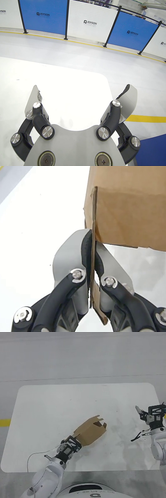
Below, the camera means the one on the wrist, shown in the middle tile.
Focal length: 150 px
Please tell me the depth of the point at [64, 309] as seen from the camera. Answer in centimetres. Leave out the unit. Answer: 7.7
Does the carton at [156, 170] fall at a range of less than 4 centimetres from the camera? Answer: nope
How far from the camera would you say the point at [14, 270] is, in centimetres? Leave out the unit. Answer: 34.4
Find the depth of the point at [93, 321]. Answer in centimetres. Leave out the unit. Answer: 21.7
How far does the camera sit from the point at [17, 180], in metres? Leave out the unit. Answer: 1.886
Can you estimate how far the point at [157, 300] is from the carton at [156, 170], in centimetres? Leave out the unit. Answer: 15.9
